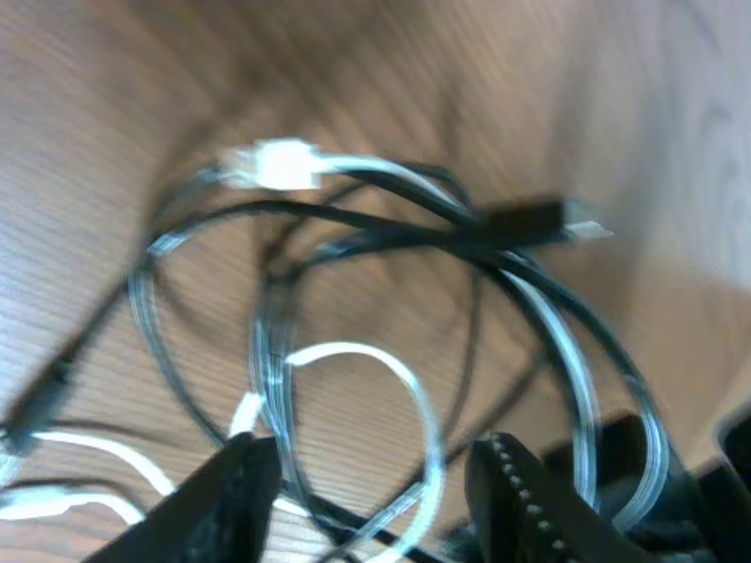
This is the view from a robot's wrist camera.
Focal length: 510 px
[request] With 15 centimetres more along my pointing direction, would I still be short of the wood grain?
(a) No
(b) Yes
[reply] a
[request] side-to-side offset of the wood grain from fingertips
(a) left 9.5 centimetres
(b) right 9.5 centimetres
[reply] a
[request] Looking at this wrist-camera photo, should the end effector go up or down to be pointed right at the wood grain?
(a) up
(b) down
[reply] a
